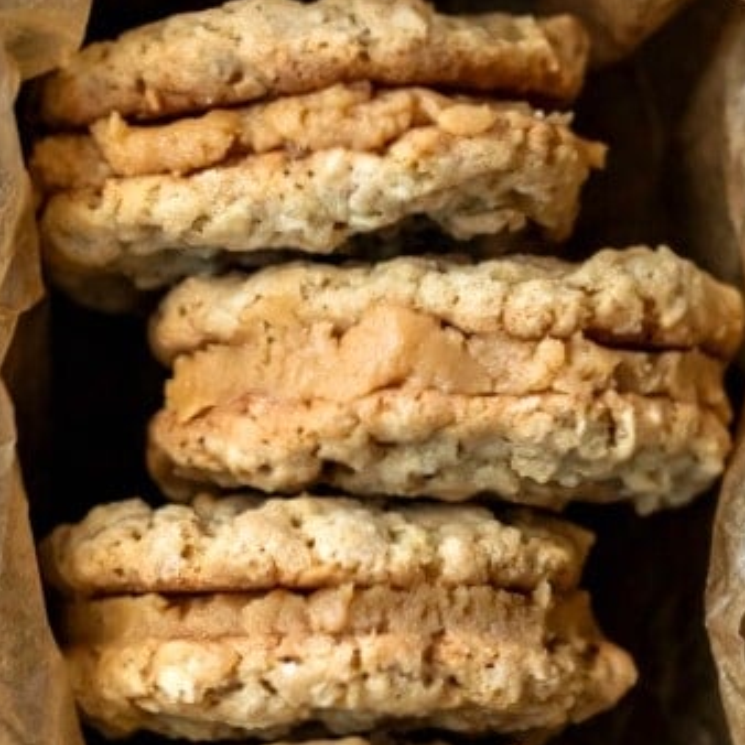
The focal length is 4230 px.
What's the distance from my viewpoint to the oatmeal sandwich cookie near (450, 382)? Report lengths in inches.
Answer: Approximately 20.6 in.
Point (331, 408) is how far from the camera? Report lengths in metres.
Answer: The depth is 0.525 m.
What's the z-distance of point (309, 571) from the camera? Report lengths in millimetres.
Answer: 525 mm or so.
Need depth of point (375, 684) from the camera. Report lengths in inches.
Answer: About 20.6 in.
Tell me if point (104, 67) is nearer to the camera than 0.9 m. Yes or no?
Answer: yes
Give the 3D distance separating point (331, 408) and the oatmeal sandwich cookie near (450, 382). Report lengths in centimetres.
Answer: My estimate is 1.5 cm.
